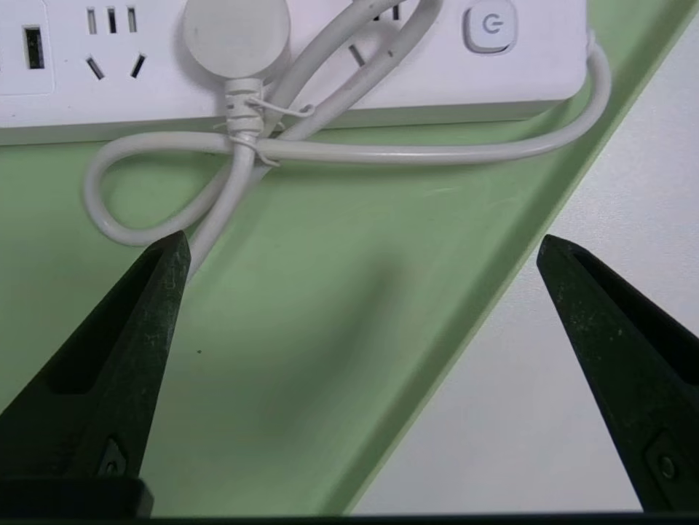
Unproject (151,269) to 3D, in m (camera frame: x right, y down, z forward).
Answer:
(-0.044, 0.002, 0.102)

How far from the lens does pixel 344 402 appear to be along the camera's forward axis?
193mm

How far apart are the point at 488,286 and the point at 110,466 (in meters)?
0.153

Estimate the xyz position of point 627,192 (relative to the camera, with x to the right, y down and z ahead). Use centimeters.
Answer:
(11.2, -2.8, 19.3)

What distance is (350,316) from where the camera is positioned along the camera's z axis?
0.622ft

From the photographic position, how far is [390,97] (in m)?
0.152

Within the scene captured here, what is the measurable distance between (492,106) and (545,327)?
0.305 ft

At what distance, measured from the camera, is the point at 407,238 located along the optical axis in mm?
188

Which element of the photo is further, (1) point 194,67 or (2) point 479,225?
(2) point 479,225

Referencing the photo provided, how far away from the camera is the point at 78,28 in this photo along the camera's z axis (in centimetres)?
14.6

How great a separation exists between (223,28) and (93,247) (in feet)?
0.333

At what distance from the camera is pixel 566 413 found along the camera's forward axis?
0.202m

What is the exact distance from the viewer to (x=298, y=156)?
0.484 feet

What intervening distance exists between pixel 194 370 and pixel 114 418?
0.117m

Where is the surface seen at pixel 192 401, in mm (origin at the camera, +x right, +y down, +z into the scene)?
(-64, 57, 189)

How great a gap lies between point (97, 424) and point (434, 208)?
146 millimetres

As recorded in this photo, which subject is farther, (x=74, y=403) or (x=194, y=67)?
(x=194, y=67)

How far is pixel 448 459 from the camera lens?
200mm

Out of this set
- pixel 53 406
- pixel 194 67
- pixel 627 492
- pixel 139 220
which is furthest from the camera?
pixel 627 492

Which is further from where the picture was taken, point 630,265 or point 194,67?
point 630,265

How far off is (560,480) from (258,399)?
13.5 cm

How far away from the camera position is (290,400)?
19.1 cm

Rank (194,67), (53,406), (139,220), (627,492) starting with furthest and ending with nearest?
1. (627,492)
2. (139,220)
3. (194,67)
4. (53,406)
